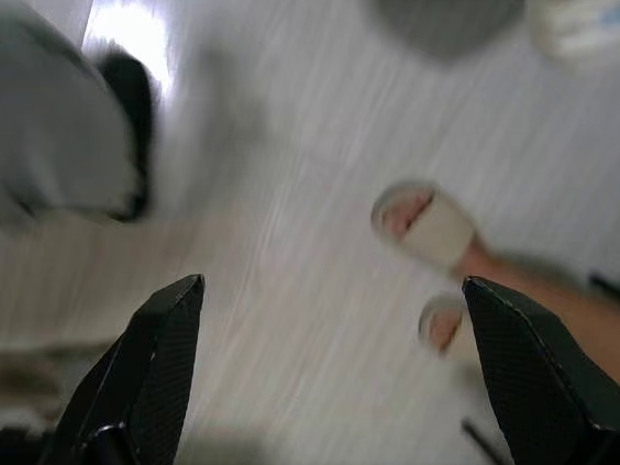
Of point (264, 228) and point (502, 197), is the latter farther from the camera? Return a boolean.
true
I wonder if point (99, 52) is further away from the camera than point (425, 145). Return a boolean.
false
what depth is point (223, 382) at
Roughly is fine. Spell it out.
seventy centimetres
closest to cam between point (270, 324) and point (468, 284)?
point (468, 284)
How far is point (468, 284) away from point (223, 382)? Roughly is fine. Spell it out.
sixty-five centimetres
